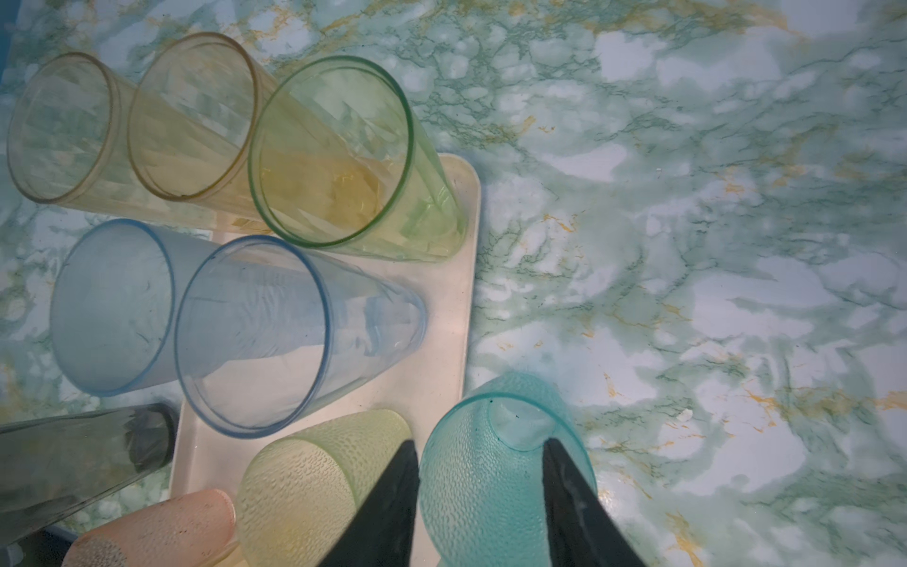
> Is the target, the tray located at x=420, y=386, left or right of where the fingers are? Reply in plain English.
In this image, the tray located at x=420, y=386 sits on the gripper's left.
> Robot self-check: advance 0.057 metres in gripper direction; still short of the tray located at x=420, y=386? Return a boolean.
True
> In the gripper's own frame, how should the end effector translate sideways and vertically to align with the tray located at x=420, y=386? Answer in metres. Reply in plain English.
In the tool frame, pointing the fingers straight at the tray located at x=420, y=386 calls for a shift of 0.043 metres left and 0.107 metres down.
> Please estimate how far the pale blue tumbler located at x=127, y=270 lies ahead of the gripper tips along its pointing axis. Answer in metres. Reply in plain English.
To be level with the pale blue tumbler located at x=127, y=270, the gripper must still advance 0.093 metres.
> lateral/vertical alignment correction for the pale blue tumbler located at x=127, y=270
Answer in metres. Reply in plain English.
To line the gripper up with the pale blue tumbler located at x=127, y=270, it should move 0.190 metres left and 0.013 metres up.
